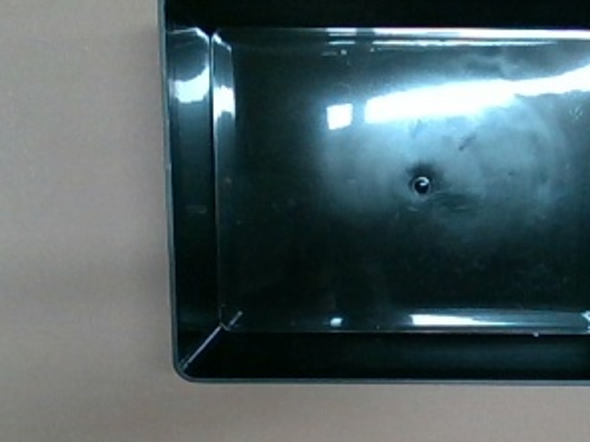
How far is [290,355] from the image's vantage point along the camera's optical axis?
535 mm

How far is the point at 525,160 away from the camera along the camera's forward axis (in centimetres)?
55.4

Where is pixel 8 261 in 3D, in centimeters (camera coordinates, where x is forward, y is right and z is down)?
(60.1, -21.3, 3.2)

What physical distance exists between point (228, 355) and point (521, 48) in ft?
0.977

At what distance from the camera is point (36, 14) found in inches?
23.00

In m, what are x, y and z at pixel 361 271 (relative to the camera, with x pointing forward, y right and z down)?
(0.573, 0.050, 0.038)

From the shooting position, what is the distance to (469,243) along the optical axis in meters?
0.563

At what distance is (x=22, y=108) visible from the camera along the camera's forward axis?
1.938 feet

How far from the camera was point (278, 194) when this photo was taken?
576 millimetres

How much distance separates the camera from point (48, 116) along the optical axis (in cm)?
58.9

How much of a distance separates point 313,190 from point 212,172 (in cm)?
7.4

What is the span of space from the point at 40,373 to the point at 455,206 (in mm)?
341

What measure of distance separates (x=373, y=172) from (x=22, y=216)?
26.2cm

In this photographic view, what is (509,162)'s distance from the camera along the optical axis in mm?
555

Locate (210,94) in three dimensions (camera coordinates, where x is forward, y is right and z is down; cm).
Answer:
(56.6, -5.8, -8.8)

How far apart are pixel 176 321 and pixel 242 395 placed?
11.3cm

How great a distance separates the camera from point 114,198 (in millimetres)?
589

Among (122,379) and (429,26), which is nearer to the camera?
(429,26)

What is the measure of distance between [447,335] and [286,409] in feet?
0.448

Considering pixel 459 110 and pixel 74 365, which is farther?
pixel 74 365

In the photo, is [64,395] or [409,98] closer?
[409,98]
